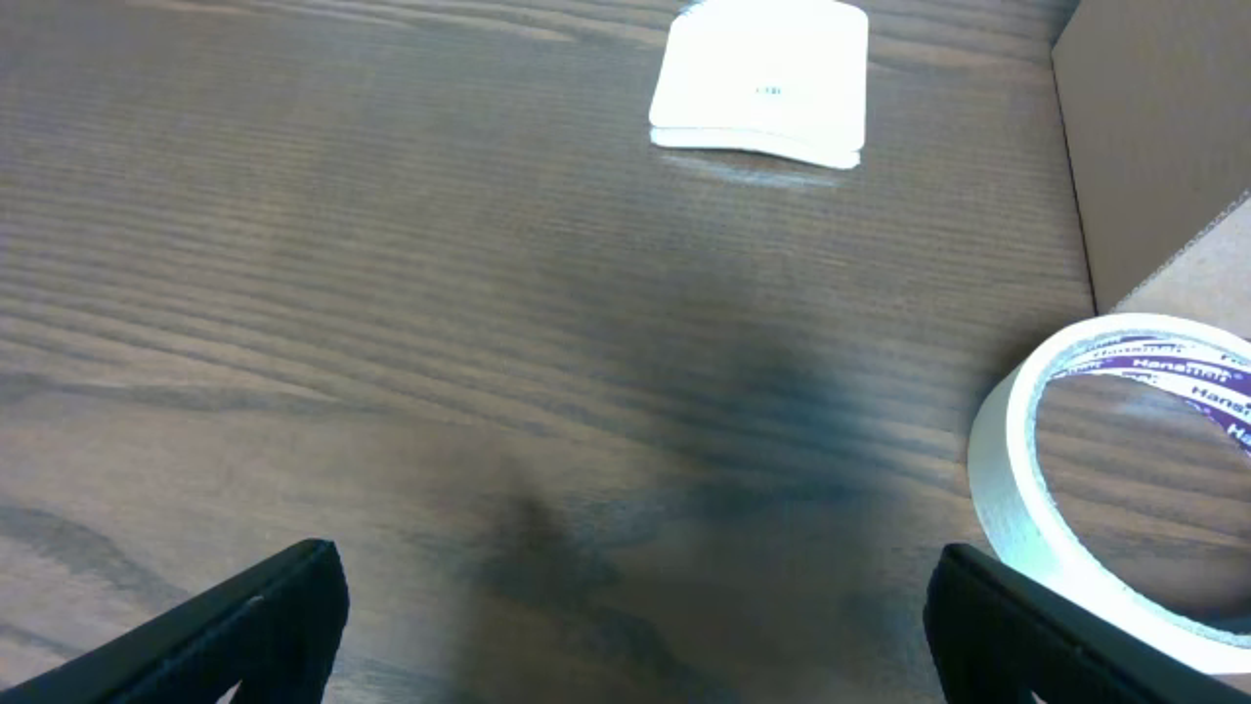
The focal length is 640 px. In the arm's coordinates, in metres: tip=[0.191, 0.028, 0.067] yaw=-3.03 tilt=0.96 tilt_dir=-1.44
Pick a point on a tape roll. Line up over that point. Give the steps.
Tape roll: pixel (1169, 352)
Spot straight below the gripper: (635, 630)
Offset right in the image ≈ 0.152 m
Offset up in the image ≈ 0.071 m
Image right, in the arm's axes = (cos(yaw), sin(yaw)) = (cos(-3.03), sin(-3.03)) = (-0.994, -0.111)
Image up, in the arm's axes = (-sin(yaw), cos(yaw)) = (0.111, -0.994)
Move = offset right · image right + offset up · image up = 0.152 · (-0.994, -0.111) + 0.071 · (0.111, -0.994) = (-0.143, -0.087) m
Target = tip + move = (0.191, 0.028) + (-0.143, -0.087) = (0.048, -0.059) m
Length of the move = √((-0.143)² + (-0.087)²) = 0.167 m
Already lined up (within 0.02 m)? 0.167 ≥ 0.02, so no
